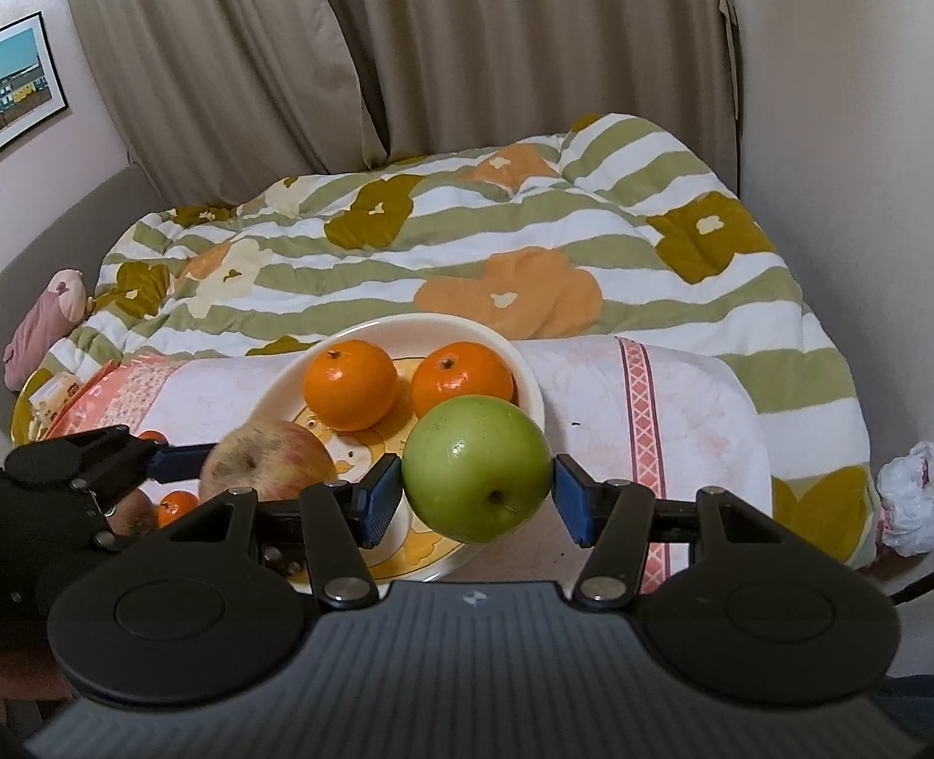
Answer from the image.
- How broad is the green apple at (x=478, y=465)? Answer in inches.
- 1.8 inches
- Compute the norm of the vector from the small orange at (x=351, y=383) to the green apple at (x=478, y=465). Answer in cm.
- 15.1 centimetres
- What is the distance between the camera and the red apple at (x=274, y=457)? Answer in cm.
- 17.3 centimetres
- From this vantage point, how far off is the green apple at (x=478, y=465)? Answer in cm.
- 11.9 centimetres
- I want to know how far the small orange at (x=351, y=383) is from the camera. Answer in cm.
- 25.1 centimetres
